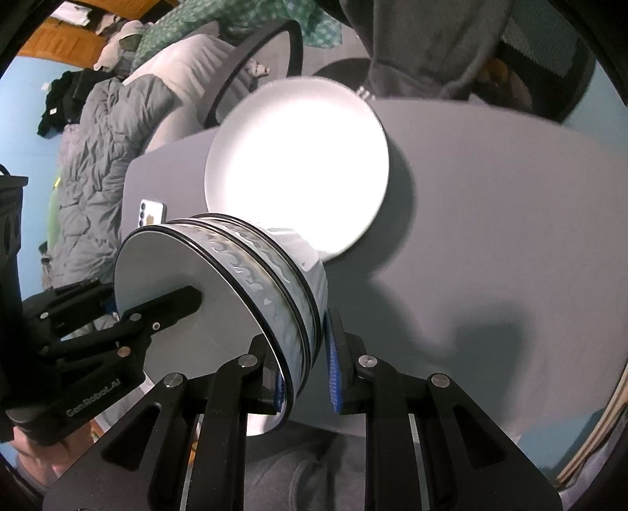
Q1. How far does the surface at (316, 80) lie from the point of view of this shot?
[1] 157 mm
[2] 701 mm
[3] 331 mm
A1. 1

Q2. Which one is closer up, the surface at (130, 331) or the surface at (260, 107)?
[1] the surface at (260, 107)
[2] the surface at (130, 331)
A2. 2

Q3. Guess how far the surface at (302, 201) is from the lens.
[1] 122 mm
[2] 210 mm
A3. 2

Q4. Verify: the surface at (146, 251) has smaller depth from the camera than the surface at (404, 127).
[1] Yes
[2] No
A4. 1

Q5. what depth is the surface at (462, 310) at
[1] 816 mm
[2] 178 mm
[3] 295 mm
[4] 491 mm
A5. 2

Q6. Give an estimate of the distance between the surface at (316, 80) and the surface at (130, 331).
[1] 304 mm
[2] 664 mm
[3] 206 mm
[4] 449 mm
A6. 3

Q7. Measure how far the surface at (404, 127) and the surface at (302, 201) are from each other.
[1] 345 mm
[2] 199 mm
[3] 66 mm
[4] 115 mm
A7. 4

